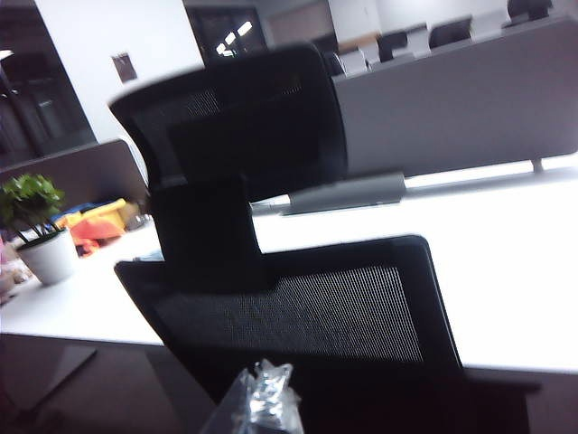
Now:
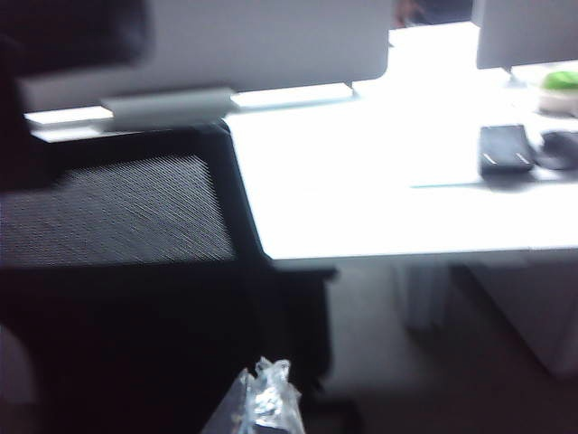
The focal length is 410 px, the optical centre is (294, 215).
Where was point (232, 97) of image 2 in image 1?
[405, 181]
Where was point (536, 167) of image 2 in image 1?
out of view
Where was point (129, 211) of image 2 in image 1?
[326, 310]
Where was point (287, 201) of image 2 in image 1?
[475, 297]
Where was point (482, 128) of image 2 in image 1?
out of view
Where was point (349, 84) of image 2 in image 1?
[537, 161]
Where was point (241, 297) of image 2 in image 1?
[429, 404]
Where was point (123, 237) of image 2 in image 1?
[318, 332]
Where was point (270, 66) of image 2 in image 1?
[444, 149]
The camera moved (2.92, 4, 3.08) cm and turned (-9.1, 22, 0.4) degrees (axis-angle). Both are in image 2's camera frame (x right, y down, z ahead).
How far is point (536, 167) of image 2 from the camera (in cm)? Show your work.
Match in image 1: out of view, so can't triangulate
Depth by eye ≈ 64.7 cm
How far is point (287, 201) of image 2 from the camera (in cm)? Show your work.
Match in image 1: (475, 297)
Lens distortion: small
Corrected for the turn = (475, 297) rotated by (9.1, -22, -0.4) degrees = (306, 225)
Shift in y = 225 - 201 = 24 px
Pixels from centre = 225 - 215 = 10 px
Depth = (focal length * move down - pixels from centre * move ahead) / shift = (410 * 4 - 10 * 3.08) / 24 = (1640 - 30.8) / 24 = 1609.2 / 24 = 67.0 cm
